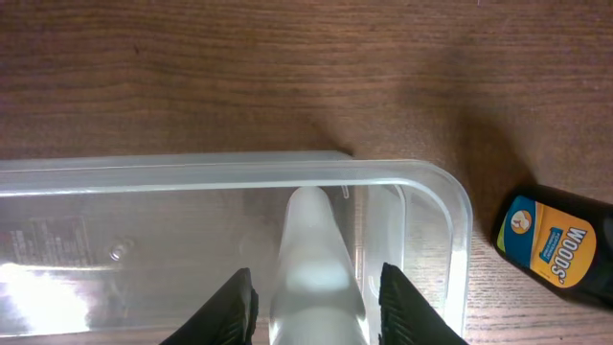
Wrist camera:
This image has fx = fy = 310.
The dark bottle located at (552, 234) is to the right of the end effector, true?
Yes

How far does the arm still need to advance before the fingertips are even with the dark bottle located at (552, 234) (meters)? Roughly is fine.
0.06 meters in the pointing direction.

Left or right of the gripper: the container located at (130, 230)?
Hmm, left.

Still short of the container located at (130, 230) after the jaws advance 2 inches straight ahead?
Yes

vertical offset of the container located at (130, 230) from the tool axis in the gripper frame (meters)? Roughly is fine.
Go 0.04 meters down.

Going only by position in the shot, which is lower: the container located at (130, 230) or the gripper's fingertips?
In the shot, the gripper's fingertips appear lower than the container located at (130, 230).

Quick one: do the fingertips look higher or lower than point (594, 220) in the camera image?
The fingertips are lower in the camera image.

